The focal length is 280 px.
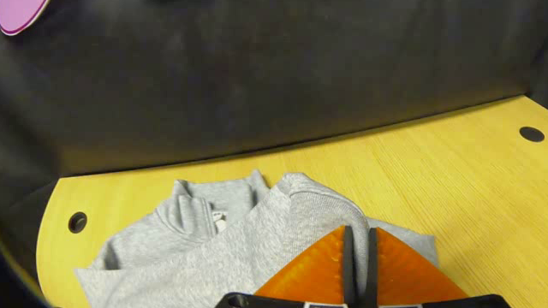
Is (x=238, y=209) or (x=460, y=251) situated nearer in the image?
(x=460, y=251)

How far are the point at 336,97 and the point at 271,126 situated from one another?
0.106 meters

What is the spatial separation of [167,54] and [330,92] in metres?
0.234

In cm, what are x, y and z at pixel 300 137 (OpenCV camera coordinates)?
(4.1, -2.9, 42.0)

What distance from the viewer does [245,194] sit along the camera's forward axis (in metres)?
0.361

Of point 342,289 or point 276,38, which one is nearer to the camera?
point 342,289

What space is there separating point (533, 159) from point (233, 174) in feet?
1.563

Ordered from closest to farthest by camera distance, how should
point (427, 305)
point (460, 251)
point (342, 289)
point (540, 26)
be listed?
point (427, 305)
point (342, 289)
point (460, 251)
point (540, 26)

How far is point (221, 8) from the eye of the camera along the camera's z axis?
283 mm

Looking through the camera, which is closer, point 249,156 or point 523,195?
point 523,195

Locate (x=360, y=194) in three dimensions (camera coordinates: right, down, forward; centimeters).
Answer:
(10.8, 6.2, 33.9)

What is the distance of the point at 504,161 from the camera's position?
1.009ft

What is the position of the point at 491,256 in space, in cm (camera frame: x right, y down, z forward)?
(21.9, 14.3, 21.1)

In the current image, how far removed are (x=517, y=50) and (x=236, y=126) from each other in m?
0.533

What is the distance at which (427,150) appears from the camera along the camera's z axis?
37.2cm

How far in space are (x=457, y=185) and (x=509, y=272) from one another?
0.159m

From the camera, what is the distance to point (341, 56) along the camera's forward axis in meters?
0.326

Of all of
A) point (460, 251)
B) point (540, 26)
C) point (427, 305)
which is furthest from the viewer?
point (540, 26)

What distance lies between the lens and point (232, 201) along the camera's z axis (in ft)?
1.186

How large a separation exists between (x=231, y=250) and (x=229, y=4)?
1.023 ft

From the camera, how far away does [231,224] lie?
1.046 ft

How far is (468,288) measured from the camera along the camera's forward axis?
0.637 feet

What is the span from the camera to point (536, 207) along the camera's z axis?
0.750ft
